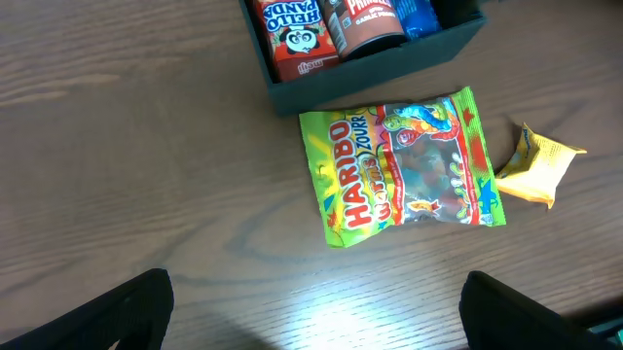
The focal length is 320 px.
Is the red snack packet less than 0.5 m away from the gripper tips or not? (Y/N)
Y

